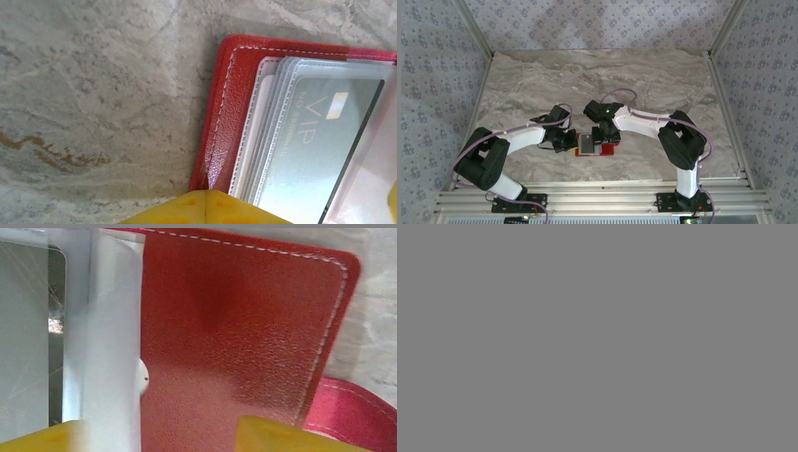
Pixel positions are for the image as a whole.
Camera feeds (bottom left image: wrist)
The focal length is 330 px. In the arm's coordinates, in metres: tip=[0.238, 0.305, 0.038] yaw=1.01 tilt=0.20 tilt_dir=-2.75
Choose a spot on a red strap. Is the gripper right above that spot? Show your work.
Red strap: pixel (368, 419)
Spot straight below the gripper: (171, 396)
Error right in the picture ≈ 0.062 m
Error up in the picture ≈ -0.003 m
Picture right, in the arm's axes = (cos(yaw), sin(yaw)) = (cos(1.01), sin(1.01)) = (0.532, 0.847)
Picture up, in the arm's axes = (-sin(yaw), cos(yaw)) = (-0.847, 0.532)
Move = error right · picture right + error up · picture up = 0.062 · (0.532, 0.847) + (-0.003) · (-0.847, 0.532) = (0.036, 0.051) m
Goal = tip + move = (0.238, 0.305) + (0.036, 0.051) = (0.274, 0.356) m
Length of the move = √(0.036² + 0.051²) = 0.062 m
Lined up (within 0.02 m)? 0.062 ≥ 0.02, so no
